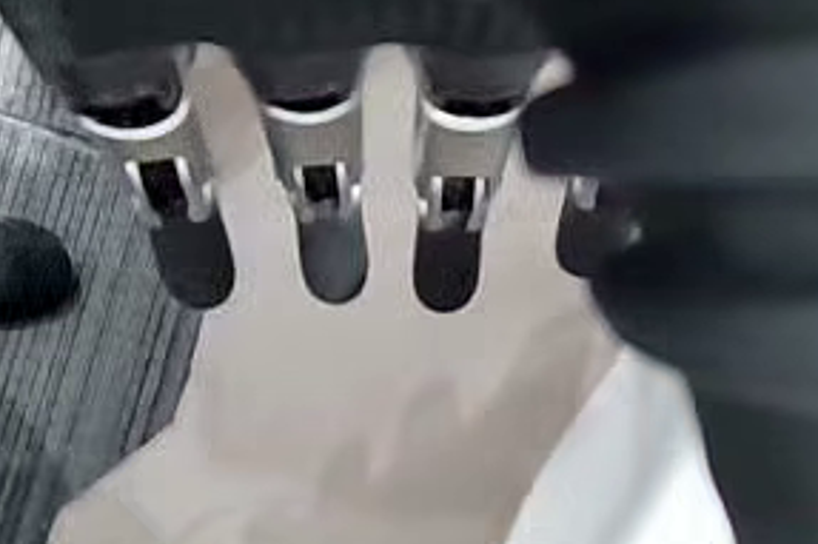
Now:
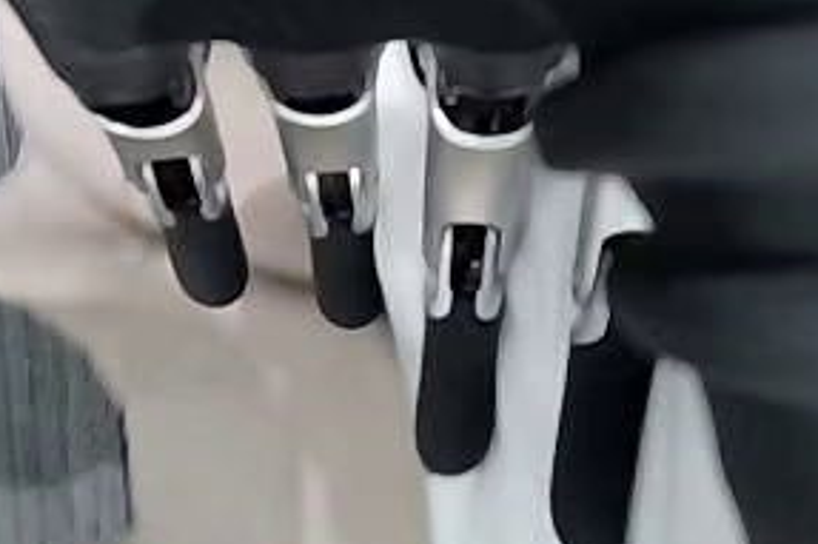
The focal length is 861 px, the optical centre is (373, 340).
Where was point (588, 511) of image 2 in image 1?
moved
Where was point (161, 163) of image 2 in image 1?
[147, 165]
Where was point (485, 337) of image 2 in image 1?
moved
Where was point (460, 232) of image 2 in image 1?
moved
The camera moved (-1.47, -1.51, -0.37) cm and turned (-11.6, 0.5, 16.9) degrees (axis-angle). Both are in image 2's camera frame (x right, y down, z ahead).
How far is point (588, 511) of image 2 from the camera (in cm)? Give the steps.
In image 1: it moved, so can't triangulate
Depth ≈ 13.5 cm
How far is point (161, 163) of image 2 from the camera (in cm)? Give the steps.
In image 1: (147, 165)
Lens distortion: small
Corrected for the turn = (147, 165) rotated by (11.6, -0.5, -16.9) degrees = (56, 56)
Disparity in y = 56 - 163 = -107 px
Pixels from centre = 56 - 340 = -284 px
Depth = (focal length × move down - pixels from centre × move ahead) / disparity = (861 × (-1.51) - (-284) × (-0.37)) / (-107) = (-1300.11 - 105.08) / (-107) = -1405.19 / (-107) = 13.1 cm
